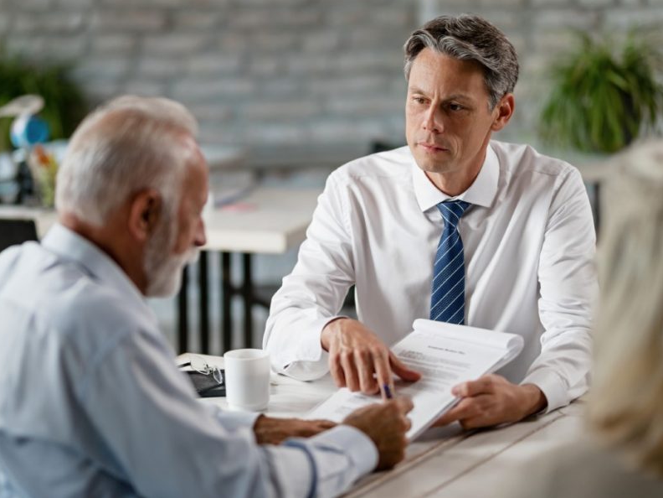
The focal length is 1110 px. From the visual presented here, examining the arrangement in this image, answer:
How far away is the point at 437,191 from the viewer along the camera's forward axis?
2.24 meters

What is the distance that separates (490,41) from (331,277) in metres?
0.56

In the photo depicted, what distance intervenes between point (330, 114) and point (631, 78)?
5.33ft

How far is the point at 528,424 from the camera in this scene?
176 centimetres

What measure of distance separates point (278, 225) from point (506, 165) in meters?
1.41

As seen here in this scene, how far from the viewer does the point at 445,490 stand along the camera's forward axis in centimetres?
148

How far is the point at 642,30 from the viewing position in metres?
5.34

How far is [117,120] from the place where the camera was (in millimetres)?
1384

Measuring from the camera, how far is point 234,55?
5.86m

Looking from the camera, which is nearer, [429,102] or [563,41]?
[429,102]

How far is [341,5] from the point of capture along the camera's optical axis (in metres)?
5.82

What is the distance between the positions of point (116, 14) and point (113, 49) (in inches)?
7.1

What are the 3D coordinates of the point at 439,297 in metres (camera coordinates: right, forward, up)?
(0.21, 2.19, -0.10)

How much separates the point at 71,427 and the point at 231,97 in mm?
4716

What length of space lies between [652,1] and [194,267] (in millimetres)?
2554

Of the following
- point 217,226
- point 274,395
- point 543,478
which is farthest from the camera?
point 217,226

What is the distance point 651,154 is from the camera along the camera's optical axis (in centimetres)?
109

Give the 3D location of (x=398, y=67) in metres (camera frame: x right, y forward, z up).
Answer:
(0.36, 5.87, 0.96)

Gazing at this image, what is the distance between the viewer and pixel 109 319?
1315 millimetres

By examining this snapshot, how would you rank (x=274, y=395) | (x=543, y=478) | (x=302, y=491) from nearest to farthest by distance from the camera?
(x=543, y=478)
(x=302, y=491)
(x=274, y=395)

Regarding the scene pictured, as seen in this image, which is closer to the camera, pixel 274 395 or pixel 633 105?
pixel 274 395

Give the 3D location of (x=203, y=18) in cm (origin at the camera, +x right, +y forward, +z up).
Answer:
(-67, 584, 121)
